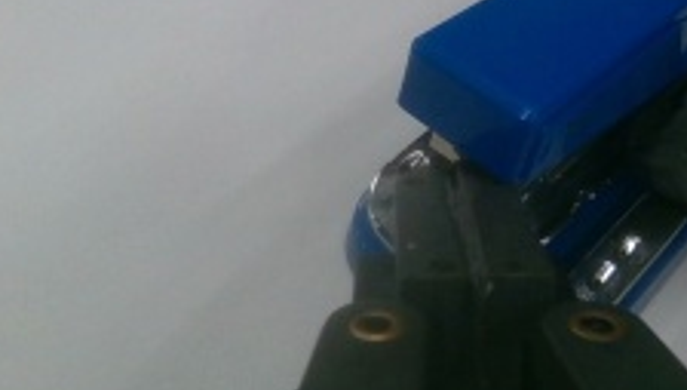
Question: Point x=102, y=96 or point x=292, y=330: which one is nearer the camera?
Answer: Point x=292, y=330

Question: Camera distance of point x=240, y=161? Use metres.
Answer: 0.16 metres

Question: Find the distance between point x=102, y=96 and point x=657, y=188. Use metres.
Answer: 0.14 metres

Question: Estimate the real-world distance between point x=292, y=330 and point x=240, y=161. Use metres.
Answer: 0.05 metres

